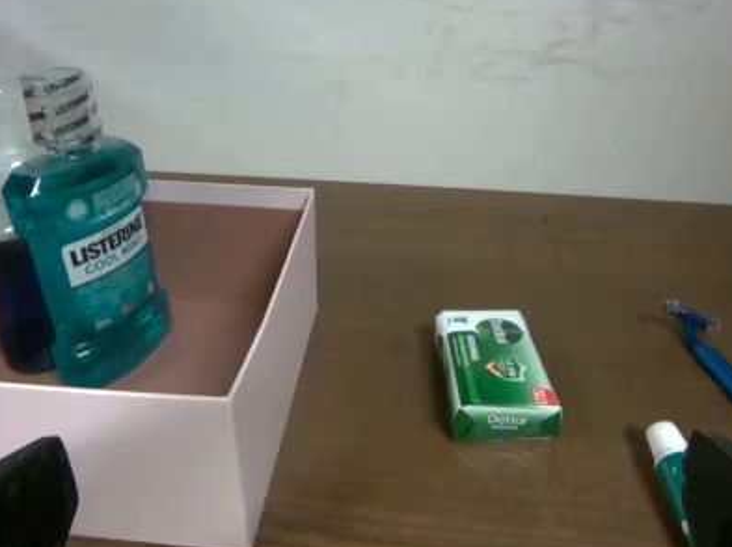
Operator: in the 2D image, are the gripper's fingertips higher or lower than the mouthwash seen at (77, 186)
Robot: In the 2D image, the gripper's fingertips appear lower than the mouthwash seen at (77, 186).
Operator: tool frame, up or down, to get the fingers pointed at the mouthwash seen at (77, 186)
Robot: In the gripper frame, the vertical direction toward the mouthwash seen at (77, 186) is down.
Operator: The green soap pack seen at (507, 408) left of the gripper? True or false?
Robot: false
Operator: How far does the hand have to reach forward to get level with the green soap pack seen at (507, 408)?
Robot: To be level with the green soap pack seen at (507, 408), the gripper must still advance 17.7 cm.
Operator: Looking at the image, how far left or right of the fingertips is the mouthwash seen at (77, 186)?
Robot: Seen from the wrist camera, the mouthwash seen at (77, 186) is offset from the fingertips by 14.2 cm to the left.
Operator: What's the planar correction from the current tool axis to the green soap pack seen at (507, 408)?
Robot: The alignment correction needed for the green soap pack seen at (507, 408) in the gripper's own frame is 7.3 cm to the right and 13.2 cm down.
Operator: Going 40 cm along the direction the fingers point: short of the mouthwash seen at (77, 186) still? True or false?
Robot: false
